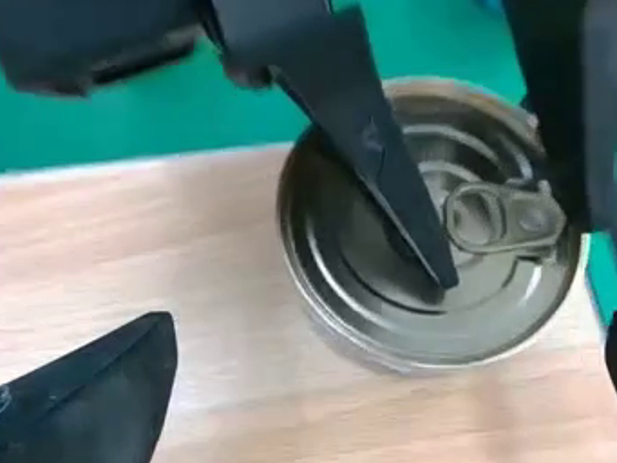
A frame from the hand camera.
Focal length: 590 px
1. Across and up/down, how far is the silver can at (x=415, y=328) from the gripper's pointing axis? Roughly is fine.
Go 7 millimeters right and 20 millimeters down.
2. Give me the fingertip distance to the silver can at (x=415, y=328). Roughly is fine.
I'd put it at 50 millimeters.
